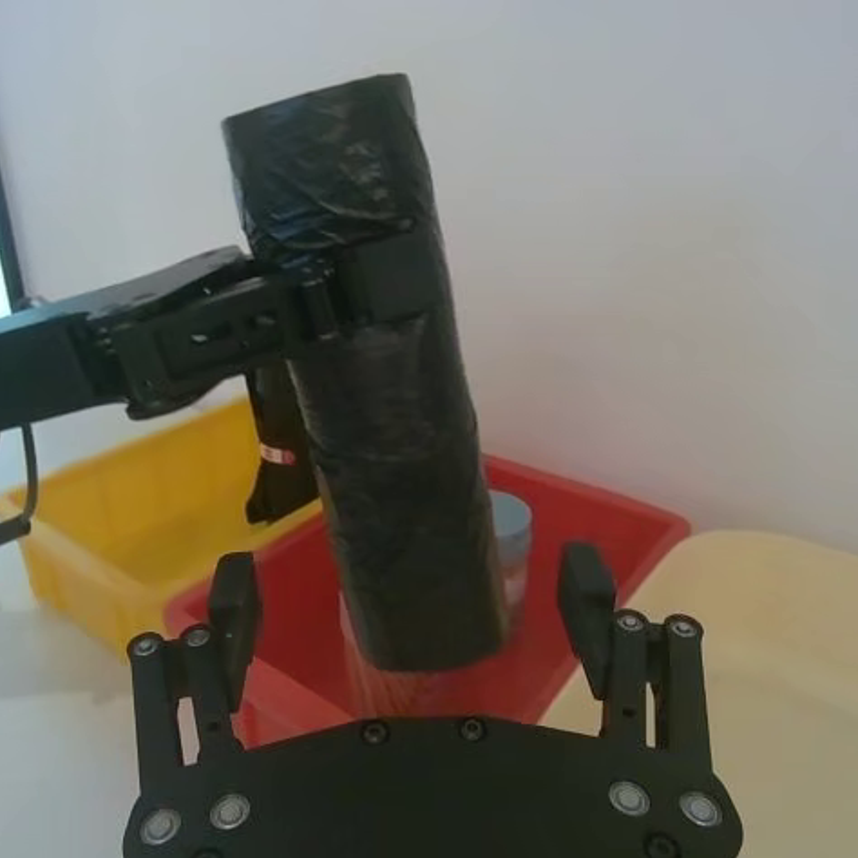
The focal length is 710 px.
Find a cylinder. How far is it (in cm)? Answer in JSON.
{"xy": [330, 167], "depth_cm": 16.2}
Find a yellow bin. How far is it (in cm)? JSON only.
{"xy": [136, 520], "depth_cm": 52.0}
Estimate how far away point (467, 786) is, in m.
0.10
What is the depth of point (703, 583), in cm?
38.8
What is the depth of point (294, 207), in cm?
16.7
